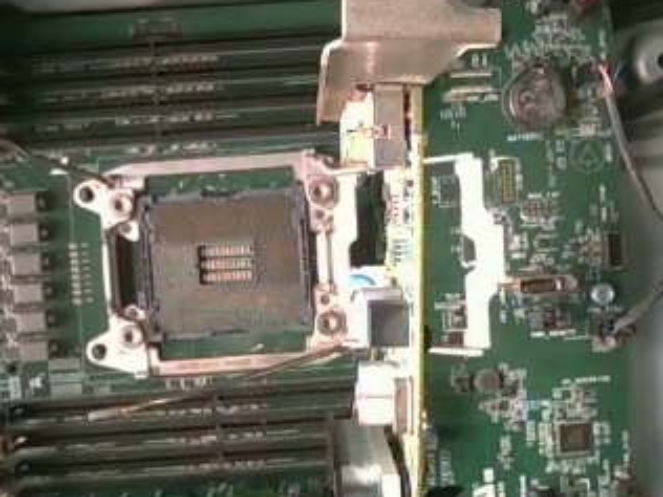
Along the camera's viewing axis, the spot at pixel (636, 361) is 31.9 cm out.
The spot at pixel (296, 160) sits 29.3 cm from the camera.
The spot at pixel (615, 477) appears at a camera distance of 30.1 cm.
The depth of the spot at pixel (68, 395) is 29.3 cm.
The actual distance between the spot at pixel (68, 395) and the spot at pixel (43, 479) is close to 3.1 cm.
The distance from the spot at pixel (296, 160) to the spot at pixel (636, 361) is 15.3 cm.
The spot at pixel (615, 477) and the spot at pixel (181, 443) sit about 15.9 cm from each other.
